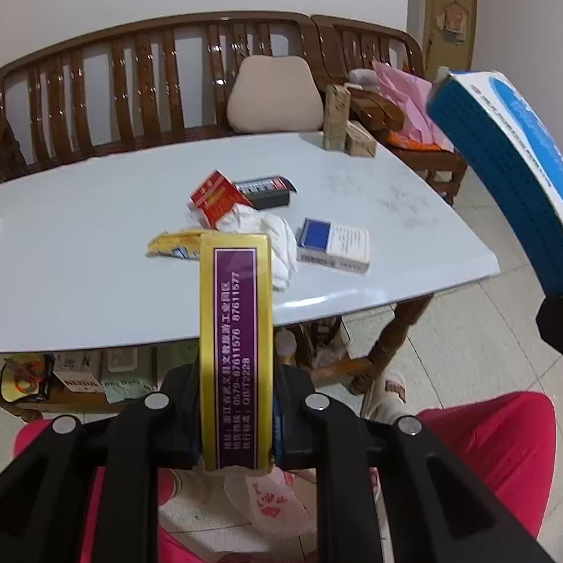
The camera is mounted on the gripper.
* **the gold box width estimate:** 0.018m.
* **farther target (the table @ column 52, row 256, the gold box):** The table.
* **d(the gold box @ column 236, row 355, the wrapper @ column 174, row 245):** 0.281m.
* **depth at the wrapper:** 0.341m.
